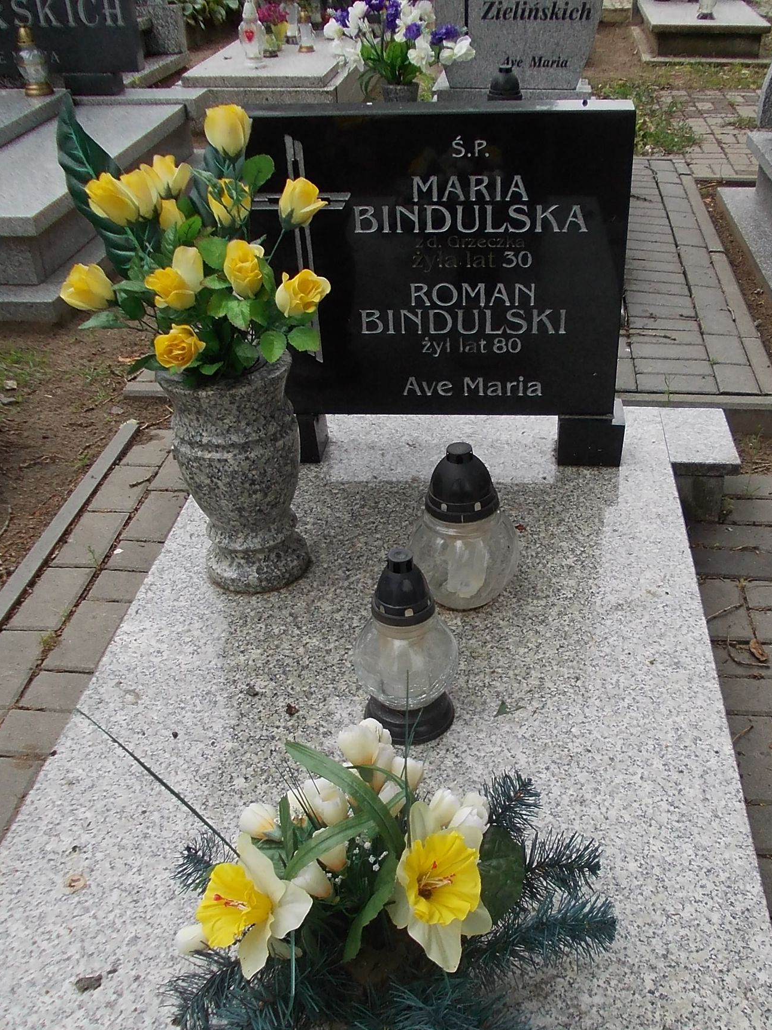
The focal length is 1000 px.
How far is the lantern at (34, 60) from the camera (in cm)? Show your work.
Endpoints: (22, 24), (40, 97)
Physical size ≈ 28.9 cm
Apparent size = √((40 - 22)² + (97 - 24)²) = 75 px
Depth = focal length × physical size / apparent size = 1000 × 28.9 / 75 = 385.3 cm
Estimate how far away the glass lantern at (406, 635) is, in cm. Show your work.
Endpoints: (405, 548), (405, 746)
Physical size ≈ 25.7 cm
Apparent size = 746 - 548 = 198 px
Depth = focal length × physical size / apparent size = 1000 × 25.7 / 198 = 129.8 cm
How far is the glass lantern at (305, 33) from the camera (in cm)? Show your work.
Endpoints: (305, 8), (306, 53)
Physical size ≈ 21.5 cm
Apparent size = √((306 - 305)² + (53 - 8)²) = 45 px
Depth = focal length × physical size / apparent size = 1000 × 21.5 / 45 = 477.8 cm
